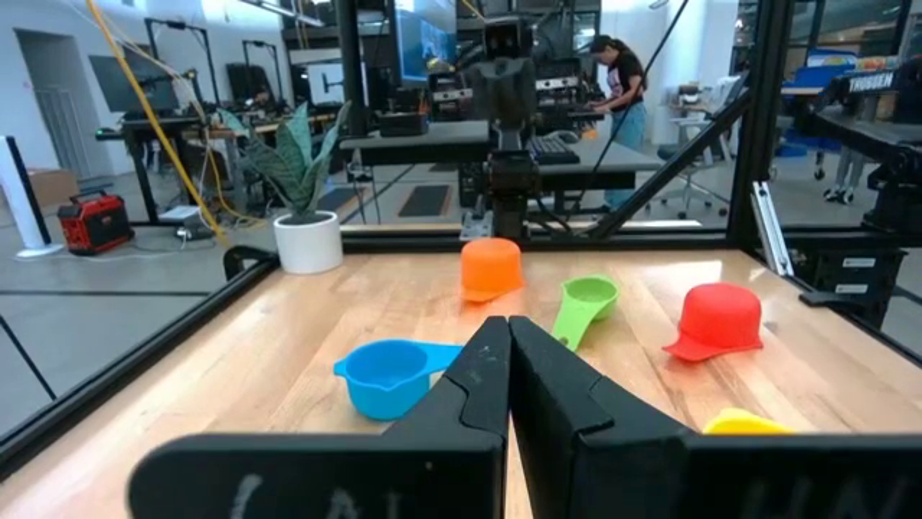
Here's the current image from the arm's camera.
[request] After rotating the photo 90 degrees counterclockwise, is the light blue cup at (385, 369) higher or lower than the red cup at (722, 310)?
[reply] lower
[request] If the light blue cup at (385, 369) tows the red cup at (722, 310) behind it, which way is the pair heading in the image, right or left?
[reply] left
